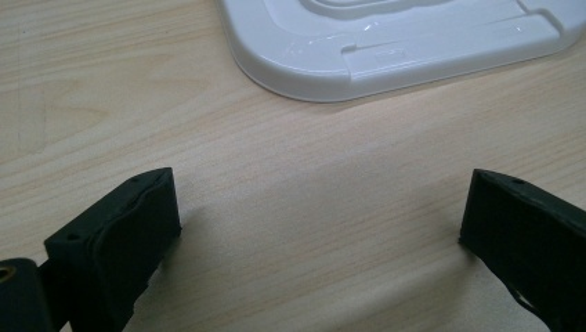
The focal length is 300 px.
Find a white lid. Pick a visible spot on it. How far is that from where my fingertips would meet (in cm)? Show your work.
Where the fingertips would meet: pixel (318, 186), depth ≈ 11.4 cm
White lid: pixel (322, 50), depth ≈ 11.7 cm
Forward = object depth − fingertip depth = 11.7 − 11.4 = 0.3 cm
Right of the fingertips ≈ 0.2 cm
Down from the fingertips ≈ -5.3 cm
Straight-line distance = √(forward² + right² + down²) = √(0.3² + 0.2² + (-5.3)²) = 5.3 cm
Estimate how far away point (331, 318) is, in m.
0.09
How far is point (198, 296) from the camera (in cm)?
9.0
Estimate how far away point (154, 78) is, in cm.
12.8
